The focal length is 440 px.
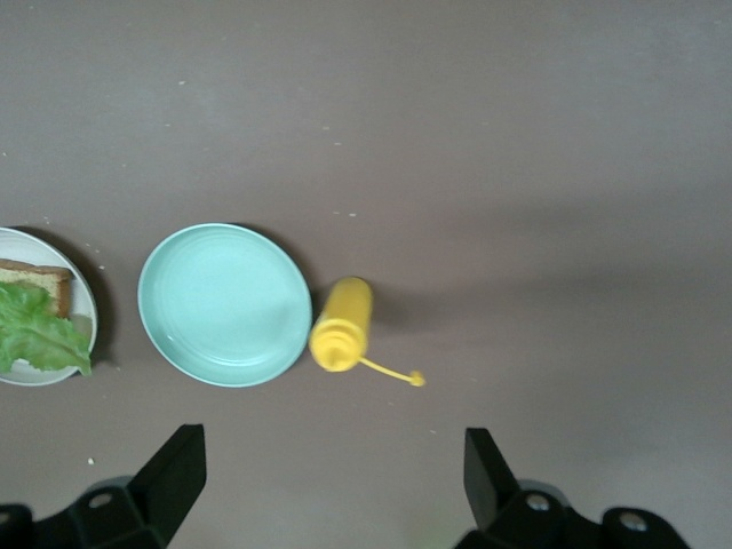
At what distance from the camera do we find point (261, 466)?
594 mm

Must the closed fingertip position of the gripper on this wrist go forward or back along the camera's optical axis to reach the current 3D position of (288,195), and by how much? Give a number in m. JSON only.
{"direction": "forward", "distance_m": 0.323}

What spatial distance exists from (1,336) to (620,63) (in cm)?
73.1

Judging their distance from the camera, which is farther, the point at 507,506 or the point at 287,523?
the point at 287,523

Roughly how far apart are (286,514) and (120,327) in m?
0.34

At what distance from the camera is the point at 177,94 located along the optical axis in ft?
1.51

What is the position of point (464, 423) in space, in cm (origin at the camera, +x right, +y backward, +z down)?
(12.2, -56.0, 18.7)

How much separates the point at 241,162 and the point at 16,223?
28.2 cm

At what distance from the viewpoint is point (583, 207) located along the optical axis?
1.561 feet

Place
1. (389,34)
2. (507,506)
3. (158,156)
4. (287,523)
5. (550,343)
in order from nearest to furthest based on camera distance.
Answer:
1. (507,506)
2. (389,34)
3. (158,156)
4. (550,343)
5. (287,523)

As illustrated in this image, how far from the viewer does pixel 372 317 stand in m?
0.52

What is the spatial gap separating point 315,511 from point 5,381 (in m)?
0.43

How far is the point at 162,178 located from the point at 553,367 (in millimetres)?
502

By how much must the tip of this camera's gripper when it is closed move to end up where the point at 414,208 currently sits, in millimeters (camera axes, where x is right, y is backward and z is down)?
(61, -321, -134)

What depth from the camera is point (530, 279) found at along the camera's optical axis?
501 millimetres

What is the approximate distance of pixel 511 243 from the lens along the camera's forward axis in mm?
490

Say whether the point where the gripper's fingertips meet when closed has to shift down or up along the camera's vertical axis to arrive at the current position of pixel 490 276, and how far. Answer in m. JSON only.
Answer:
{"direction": "up", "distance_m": 0.060}

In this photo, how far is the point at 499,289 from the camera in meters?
0.51

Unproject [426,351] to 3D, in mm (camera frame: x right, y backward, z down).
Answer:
(69, -533, 91)

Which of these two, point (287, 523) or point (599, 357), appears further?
point (287, 523)

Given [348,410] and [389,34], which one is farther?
[348,410]

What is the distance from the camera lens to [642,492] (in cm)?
57.8

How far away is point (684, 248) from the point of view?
484 millimetres

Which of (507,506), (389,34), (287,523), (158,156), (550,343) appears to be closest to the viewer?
(507,506)

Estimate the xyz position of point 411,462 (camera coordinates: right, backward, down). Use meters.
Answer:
(0.056, -0.581, 0.246)

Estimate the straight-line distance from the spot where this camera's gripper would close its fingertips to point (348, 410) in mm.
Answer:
414

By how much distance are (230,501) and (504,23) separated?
0.68m
